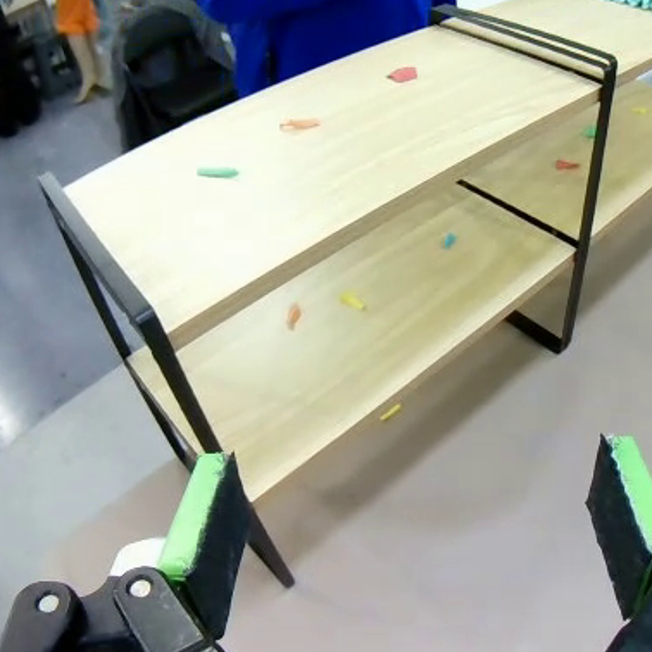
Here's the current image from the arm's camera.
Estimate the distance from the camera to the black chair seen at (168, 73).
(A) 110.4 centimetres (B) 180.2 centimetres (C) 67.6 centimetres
B
